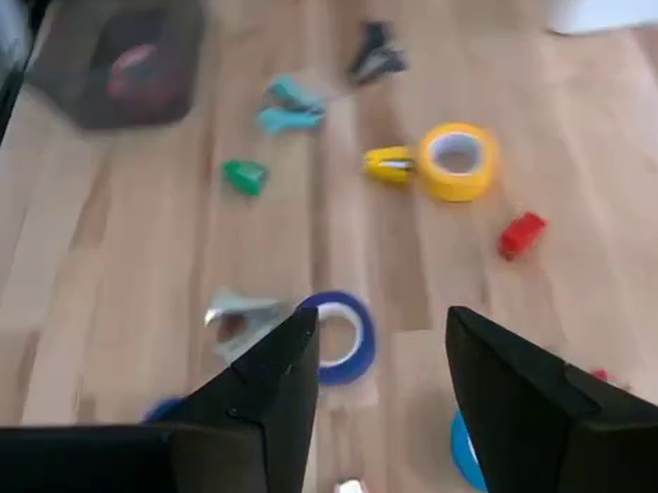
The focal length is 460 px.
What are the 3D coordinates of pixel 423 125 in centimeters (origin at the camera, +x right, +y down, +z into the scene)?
(8.3, -10.6, 39.5)

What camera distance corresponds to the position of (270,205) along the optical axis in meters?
0.382

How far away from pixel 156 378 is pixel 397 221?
8.42 inches

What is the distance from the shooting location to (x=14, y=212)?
16.37 inches

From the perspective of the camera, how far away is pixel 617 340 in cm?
29.7

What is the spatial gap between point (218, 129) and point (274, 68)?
0.087 m

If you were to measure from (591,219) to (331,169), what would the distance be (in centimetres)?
20.9

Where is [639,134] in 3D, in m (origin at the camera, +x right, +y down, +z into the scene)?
(0.254, -0.092, 0.360)

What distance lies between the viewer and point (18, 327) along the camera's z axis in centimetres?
36.5

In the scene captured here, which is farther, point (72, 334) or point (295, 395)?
point (72, 334)

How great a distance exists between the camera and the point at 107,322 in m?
0.356

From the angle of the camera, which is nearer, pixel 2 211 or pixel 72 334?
pixel 72 334

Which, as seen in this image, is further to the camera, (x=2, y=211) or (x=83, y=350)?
(x=2, y=211)

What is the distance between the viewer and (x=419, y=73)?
0.421 m

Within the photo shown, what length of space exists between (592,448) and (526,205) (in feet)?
1.067

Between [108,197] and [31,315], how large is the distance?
4.50 inches

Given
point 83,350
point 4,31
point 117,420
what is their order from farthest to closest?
point 4,31 > point 83,350 > point 117,420

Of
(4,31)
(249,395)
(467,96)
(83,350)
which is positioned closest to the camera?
(249,395)

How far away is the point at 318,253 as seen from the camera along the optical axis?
1.169 ft

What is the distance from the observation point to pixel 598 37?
408 millimetres

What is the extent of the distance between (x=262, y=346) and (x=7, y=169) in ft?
1.545

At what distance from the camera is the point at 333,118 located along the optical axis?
413 millimetres

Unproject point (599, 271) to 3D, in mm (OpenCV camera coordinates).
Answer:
(195, 18, 318)
